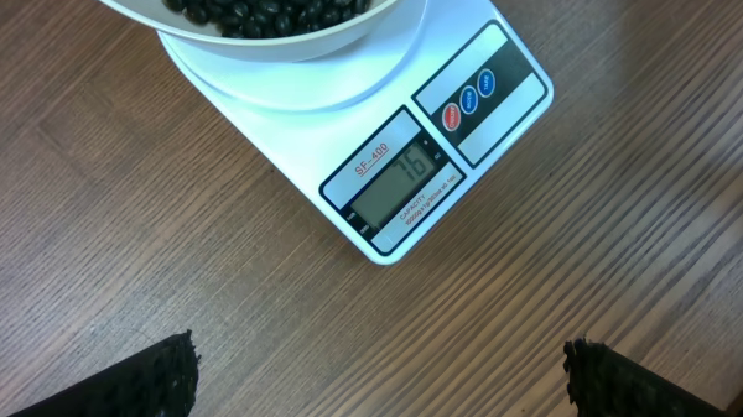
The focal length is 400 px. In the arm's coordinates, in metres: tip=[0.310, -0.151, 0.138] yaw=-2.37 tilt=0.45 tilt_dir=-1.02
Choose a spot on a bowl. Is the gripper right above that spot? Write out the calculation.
Bowl: pixel (323, 45)
Going straight down, the gripper lands at: (364, 268)
Gap right in the picture: about -0.020 m
Gap up in the picture: about 0.097 m
Picture right, in the arm's axes = (cos(yaw), sin(yaw)) = (cos(-2.37), sin(-2.37)) = (-0.717, -0.697)
Picture up, in the arm's axes = (-sin(yaw), cos(yaw)) = (0.697, -0.717)
Move = gap right * picture right + gap up * picture up = -0.020 * (-0.717, -0.697) + 0.097 * (0.697, -0.717) = (0.082, -0.056) m
Target = tip + move = (0.310, -0.151) + (0.082, -0.056) = (0.392, -0.207) m
Distance to move = sqrt(0.082^2 + (-0.056)^2) = 0.099 m
Lined up (within 0.02 m)? 0.099 >= 0.02, so no
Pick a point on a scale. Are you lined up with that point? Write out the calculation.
Scale: pixel (384, 121)
Going straight down, the gripper lands at: (364, 268)
Gap right in the picture: about 0.009 m
Gap up in the picture: about 0.084 m
Picture right, in the arm's axes = (cos(yaw), sin(yaw)) = (cos(-2.37), sin(-2.37)) = (-0.717, -0.697)
Picture up, in the arm's axes = (-sin(yaw), cos(yaw)) = (0.697, -0.717)
Move = gap right * picture right + gap up * picture up = 0.009 * (-0.717, -0.697) + 0.084 * (0.697, -0.717) = (0.052, -0.067) m
Target = tip + move = (0.310, -0.151) + (0.052, -0.067) = (0.362, -0.218) m
Distance to move = sqrt(0.052^2 + (-0.067)^2) = 0.085 m
Lined up (within 0.02 m)? 0.085 >= 0.02, so no
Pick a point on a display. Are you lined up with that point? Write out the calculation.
Display: pixel (411, 167)
Going straight down, the gripper lands at: (364, 268)
Gap right in the picture: about 0.025 m
Gap up in the picture: about 0.060 m
Picture right, in the arm's axes = (cos(yaw), sin(yaw)) = (cos(-2.37), sin(-2.37)) = (-0.717, -0.697)
Picture up, in the arm's axes = (-sin(yaw), cos(yaw)) = (0.697, -0.717)
Move = gap right * picture right + gap up * picture up = 0.025 * (-0.717, -0.697) + 0.060 * (0.697, -0.717) = (0.024, -0.060) m
Target = tip + move = (0.310, -0.151) + (0.024, -0.060) = (0.334, -0.211) m
Distance to move = sqrt(0.024^2 + (-0.060)^2) = 0.065 m
Lined up (within 0.02 m)? 0.065 >= 0.02, so no
